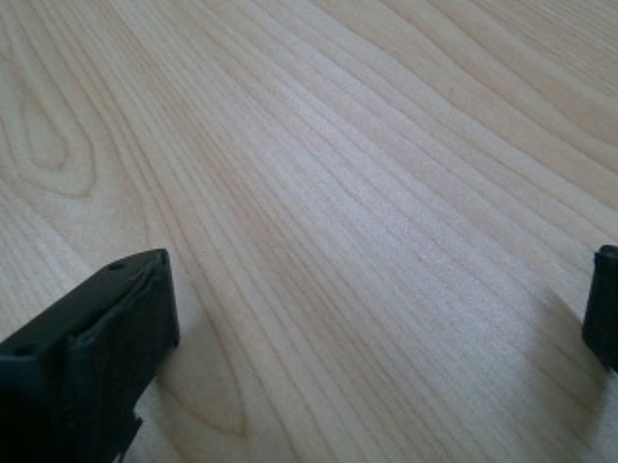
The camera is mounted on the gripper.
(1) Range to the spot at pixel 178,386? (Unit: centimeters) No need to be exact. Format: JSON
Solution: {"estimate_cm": 9}
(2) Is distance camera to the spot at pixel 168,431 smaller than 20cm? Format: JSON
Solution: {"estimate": true}
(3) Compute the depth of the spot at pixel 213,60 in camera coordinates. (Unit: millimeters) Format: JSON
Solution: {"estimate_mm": 139}
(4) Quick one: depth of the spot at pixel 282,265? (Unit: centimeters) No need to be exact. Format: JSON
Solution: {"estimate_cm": 10}
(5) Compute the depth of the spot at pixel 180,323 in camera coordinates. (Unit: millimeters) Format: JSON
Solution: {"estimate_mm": 100}
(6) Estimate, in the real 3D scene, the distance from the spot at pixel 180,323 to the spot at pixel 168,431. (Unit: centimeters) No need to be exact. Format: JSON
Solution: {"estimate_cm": 2}
